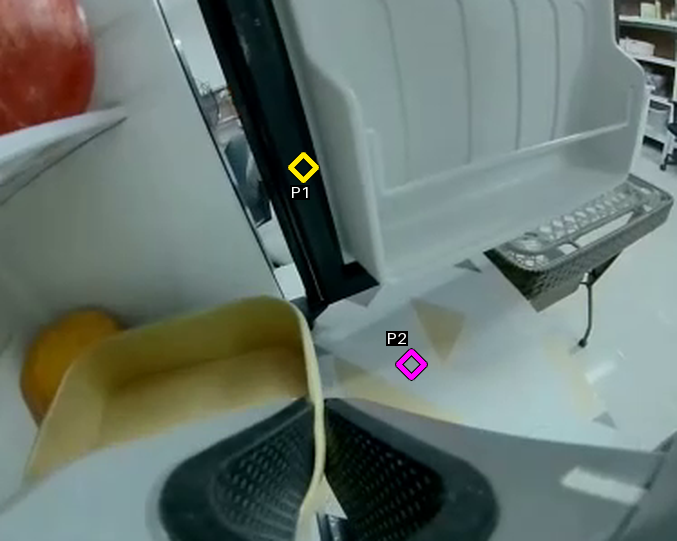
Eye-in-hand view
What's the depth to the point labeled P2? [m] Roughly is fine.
0.22 meters

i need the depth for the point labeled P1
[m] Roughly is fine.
0.16 meters

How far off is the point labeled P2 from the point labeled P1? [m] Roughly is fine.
0.18 meters

